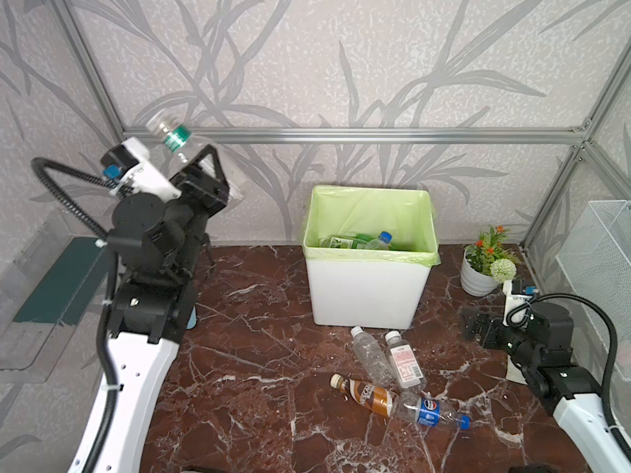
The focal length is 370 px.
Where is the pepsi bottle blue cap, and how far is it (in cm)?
(420, 410), 82.9 cm
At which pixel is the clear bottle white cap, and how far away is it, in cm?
(376, 363), 95.9 cm
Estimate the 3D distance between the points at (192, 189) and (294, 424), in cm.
59.9
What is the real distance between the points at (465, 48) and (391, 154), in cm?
29.7
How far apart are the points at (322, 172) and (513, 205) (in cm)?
61.9
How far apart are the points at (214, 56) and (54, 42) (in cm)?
31.1
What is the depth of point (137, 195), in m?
0.420
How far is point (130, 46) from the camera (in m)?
0.821
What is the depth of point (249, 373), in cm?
94.5
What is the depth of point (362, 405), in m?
0.860
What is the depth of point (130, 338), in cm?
42.0
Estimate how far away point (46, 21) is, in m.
0.741
